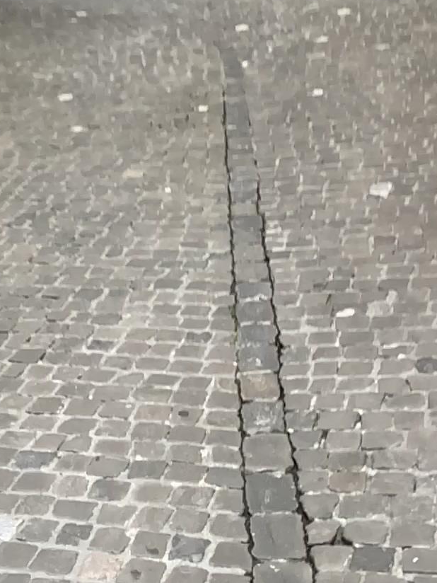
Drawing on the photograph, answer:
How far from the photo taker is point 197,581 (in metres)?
2.39

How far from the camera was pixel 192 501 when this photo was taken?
2.67 m

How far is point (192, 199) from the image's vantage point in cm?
480

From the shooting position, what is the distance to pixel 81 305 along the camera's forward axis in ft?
12.6

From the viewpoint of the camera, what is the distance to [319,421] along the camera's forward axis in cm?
297

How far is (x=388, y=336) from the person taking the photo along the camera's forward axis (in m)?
3.40

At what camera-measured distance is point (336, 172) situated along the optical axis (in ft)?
16.1

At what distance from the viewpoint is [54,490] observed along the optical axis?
2.74 m
